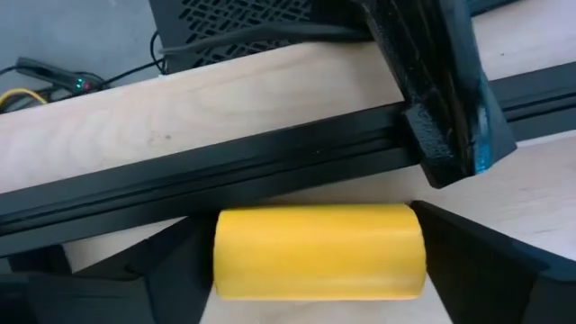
For the small yellow block, the width is 27 mm.
At full length, the small yellow block measures close to 59 mm.
